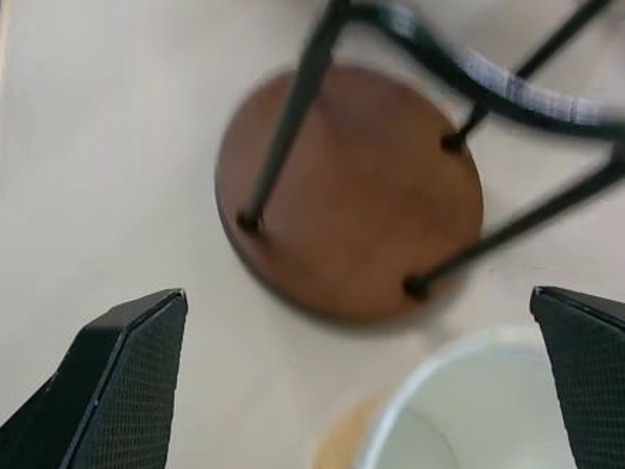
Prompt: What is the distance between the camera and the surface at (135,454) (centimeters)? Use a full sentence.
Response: Along the camera's viewing axis, the surface at (135,454) is 7.2 cm out.

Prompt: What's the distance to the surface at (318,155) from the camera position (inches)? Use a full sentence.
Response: The estimated depth of the surface at (318,155) from the camera is 8.7 in.

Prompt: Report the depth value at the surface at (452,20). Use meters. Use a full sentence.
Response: The surface at (452,20) appears at a camera distance of 0.276 m.

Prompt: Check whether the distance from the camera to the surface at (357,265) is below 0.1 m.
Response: No

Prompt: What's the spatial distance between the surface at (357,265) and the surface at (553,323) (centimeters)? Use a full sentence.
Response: From the surface at (357,265) to the surface at (553,323) it is 11.7 cm.

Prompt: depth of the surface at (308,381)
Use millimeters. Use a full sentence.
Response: Relative to the camera, the surface at (308,381) sits at a depth of 201 mm.

